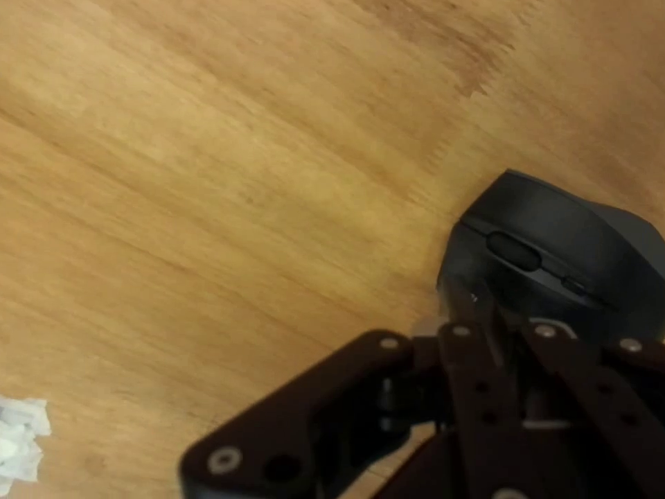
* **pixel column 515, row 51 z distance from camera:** 19 cm
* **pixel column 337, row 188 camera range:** 19 cm
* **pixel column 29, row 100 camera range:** 18 cm
